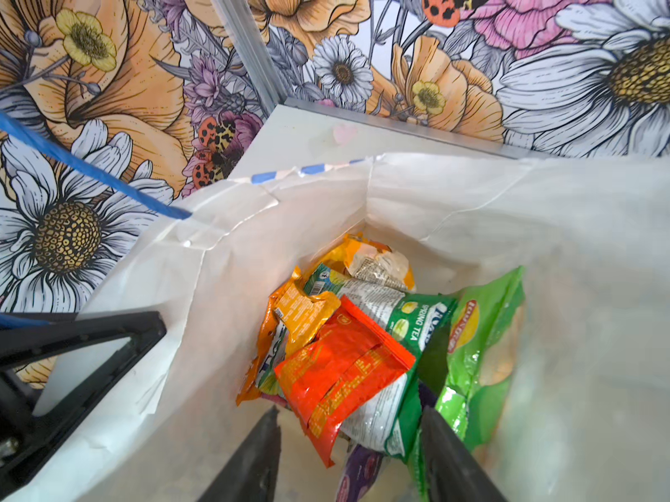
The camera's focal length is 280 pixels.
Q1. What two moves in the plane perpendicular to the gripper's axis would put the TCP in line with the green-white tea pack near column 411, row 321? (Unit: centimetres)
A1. 5.2 to the right and 5.1 down

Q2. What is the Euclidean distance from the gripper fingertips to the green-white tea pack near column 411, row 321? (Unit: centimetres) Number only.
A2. 14.0

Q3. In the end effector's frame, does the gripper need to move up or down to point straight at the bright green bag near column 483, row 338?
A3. down

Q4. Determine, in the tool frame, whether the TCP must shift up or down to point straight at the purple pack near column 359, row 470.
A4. down

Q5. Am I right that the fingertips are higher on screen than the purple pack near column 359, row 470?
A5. yes

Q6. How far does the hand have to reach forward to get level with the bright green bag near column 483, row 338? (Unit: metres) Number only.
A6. 0.077

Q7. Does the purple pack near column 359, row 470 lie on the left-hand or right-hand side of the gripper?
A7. right

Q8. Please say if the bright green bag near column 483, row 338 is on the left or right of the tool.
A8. right

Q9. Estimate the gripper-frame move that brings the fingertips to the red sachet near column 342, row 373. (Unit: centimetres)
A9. 0.3 to the left, 6.7 down and 8.6 forward

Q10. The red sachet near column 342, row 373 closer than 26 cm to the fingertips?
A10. yes

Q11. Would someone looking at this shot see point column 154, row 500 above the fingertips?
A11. no

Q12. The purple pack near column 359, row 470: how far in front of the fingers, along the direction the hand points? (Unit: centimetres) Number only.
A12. 7.6

